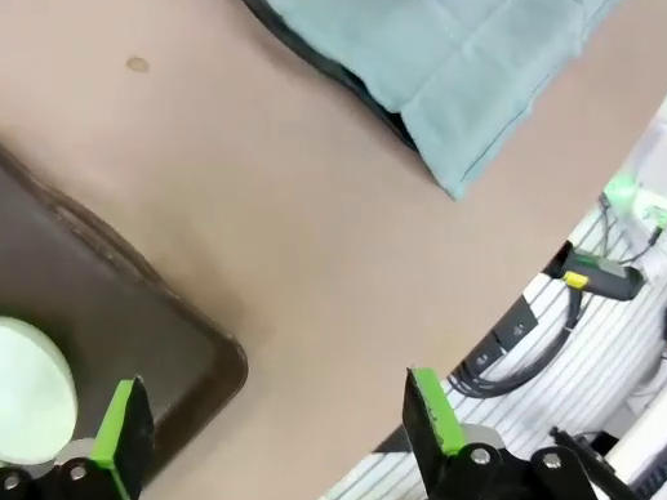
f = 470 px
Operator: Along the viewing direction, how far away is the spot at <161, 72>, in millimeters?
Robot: Roughly 282 mm from the viewpoint.
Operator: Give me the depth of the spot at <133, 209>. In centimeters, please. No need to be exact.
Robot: Around 30 cm.
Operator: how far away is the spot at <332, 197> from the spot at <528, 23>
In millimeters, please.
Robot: Just about 211 mm.
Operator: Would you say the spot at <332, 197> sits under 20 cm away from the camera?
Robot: no
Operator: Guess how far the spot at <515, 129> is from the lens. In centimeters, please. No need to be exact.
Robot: The depth is 35 cm.
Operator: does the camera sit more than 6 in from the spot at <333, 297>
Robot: yes
